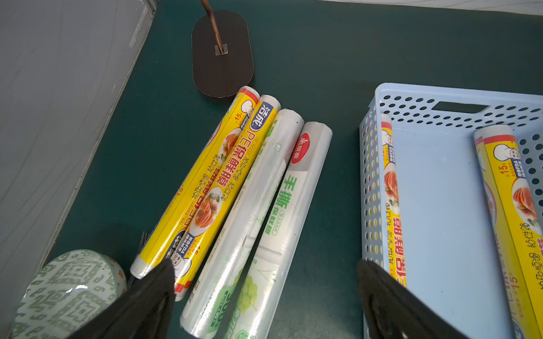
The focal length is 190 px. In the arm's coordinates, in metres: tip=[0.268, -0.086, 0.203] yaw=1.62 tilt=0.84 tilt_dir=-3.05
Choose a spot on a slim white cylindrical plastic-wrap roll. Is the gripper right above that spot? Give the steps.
Slim white cylindrical plastic-wrap roll: at (270, 265)
Spot straight below the gripper: (273, 253)
Offset right in the image: about -0.004 m
Offset up in the image: about -0.013 m
Image right, in the arm's axes = (cos(yaw), sin(yaw)) = (cos(1.62), sin(1.62)) = (-0.049, 0.999)
Image up, in the arm's axes = (-sin(yaw), cos(yaw)) = (-0.999, -0.049)
Move = offset right * image right + offset up * image up = -0.004 * (-0.049, 0.999) + (-0.013) * (-0.999, -0.049) = (0.013, -0.003) m
Target = tip + move = (0.268, -0.086) + (0.013, -0.003) = (0.281, -0.089) m
Distance to move = sqrt(0.013^2 + (-0.003)^2) = 0.013 m
Lined up (within 0.02 m)? 0.013 < 0.02, so yes
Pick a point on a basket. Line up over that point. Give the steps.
Basket: at (455, 279)
Spot straight below the gripper: (273, 253)
Offset right in the image: about 0.244 m
Offset up in the image: about -0.032 m
Image right, in the arm's axes = (cos(yaw), sin(yaw)) = (cos(1.62), sin(1.62)) = (-0.049, 0.999)
Image up, in the arm's axes = (-sin(yaw), cos(yaw)) = (-0.999, -0.049)
Move = offset right * image right + offset up * image up = 0.244 * (-0.049, 0.999) + (-0.032) * (-0.999, -0.049) = (0.020, 0.245) m
Target = tip + move = (0.268, -0.086) + (0.020, 0.245) = (0.288, 0.159) m
Distance to move = sqrt(0.020^2 + 0.245^2) = 0.246 m
Lined up before the move (within 0.02 m)? 0.246 >= 0.02, so no
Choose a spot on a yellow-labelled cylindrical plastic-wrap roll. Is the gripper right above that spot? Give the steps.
Yellow-labelled cylindrical plastic-wrap roll: at (176, 219)
Spot straight below the gripper: (273, 253)
Offset right in the image: about -0.134 m
Offset up in the image: about 0.040 m
Image right, in the arm's axes = (cos(yaw), sin(yaw)) = (cos(1.62), sin(1.62)) = (-0.049, 0.999)
Image up, in the arm's axes = (-sin(yaw), cos(yaw)) = (-0.999, -0.049)
Move = offset right * image right + offset up * image up = -0.134 * (-0.049, 0.999) + 0.040 * (-0.999, -0.049) = (-0.033, -0.136) m
Target = tip + move = (0.268, -0.086) + (-0.033, -0.136) = (0.235, -0.222) m
Distance to move = sqrt((-0.033)^2 + (-0.136)^2) = 0.140 m
Lined up (within 0.02 m)? 0.140 >= 0.02, so no
